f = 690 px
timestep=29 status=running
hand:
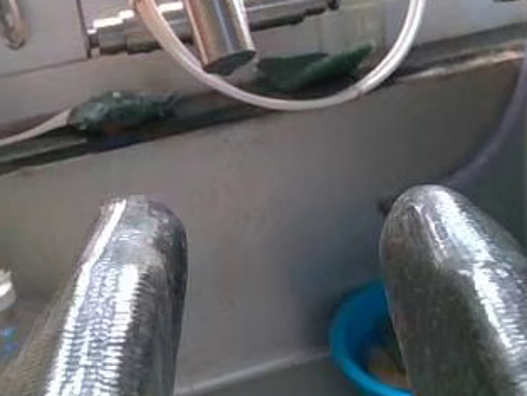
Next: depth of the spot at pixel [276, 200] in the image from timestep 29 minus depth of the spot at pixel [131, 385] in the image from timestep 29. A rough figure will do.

The spot at pixel [276, 200] in the image from timestep 29 sits deeper in the scene than the spot at pixel [131, 385] in the image from timestep 29, by 45cm.

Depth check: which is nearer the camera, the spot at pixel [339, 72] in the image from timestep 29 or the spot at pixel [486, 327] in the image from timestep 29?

For the spot at pixel [339, 72] in the image from timestep 29 versus the spot at pixel [486, 327] in the image from timestep 29, closer to the camera is the spot at pixel [486, 327] in the image from timestep 29.

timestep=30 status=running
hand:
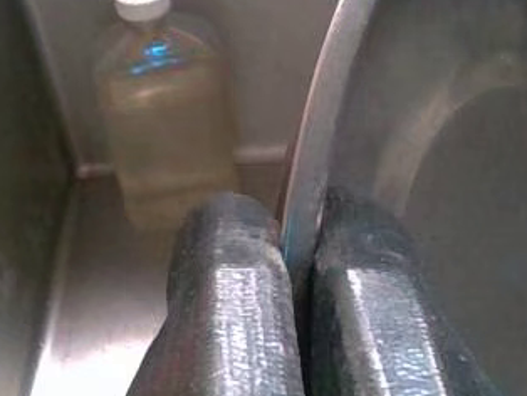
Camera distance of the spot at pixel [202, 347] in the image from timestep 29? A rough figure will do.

The camera's distance to the spot at pixel [202, 347] in the image from timestep 29 comes out to 53cm.

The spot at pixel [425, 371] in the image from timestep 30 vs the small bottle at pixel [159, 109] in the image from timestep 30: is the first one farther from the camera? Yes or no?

no

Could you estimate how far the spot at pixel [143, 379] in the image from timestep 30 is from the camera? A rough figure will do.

In camera coordinates, the spot at pixel [143, 379] in the image from timestep 30 has a depth of 6cm.

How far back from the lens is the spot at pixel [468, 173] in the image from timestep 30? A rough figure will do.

The spot at pixel [468, 173] in the image from timestep 30 is at a depth of 16cm.

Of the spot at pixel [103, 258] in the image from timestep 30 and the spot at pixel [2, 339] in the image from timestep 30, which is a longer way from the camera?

Out of the spot at pixel [103, 258] in the image from timestep 30 and the spot at pixel [2, 339] in the image from timestep 30, the one further from the camera is the spot at pixel [103, 258] in the image from timestep 30.

